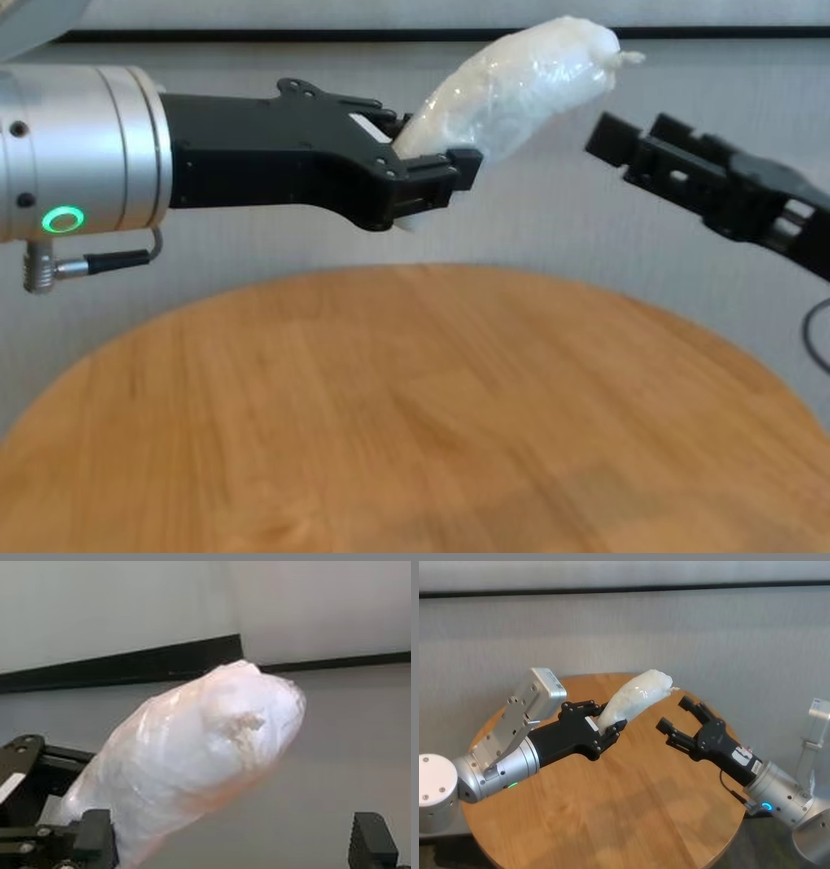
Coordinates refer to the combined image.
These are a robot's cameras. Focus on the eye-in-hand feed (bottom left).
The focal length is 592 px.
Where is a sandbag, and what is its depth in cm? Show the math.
Location: (193, 750)
Edge pixels: (141, 706), (215, 808)
Apparent size = √((215 - 141)² + (808 - 706)²) = 126 px
Real size ≈ 4.5 cm
Distance = focal length × real size / apparent size = 592 × 4.5 / 126 = 21.1 cm
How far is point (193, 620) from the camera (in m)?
0.908
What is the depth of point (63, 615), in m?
1.283
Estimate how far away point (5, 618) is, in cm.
158.0
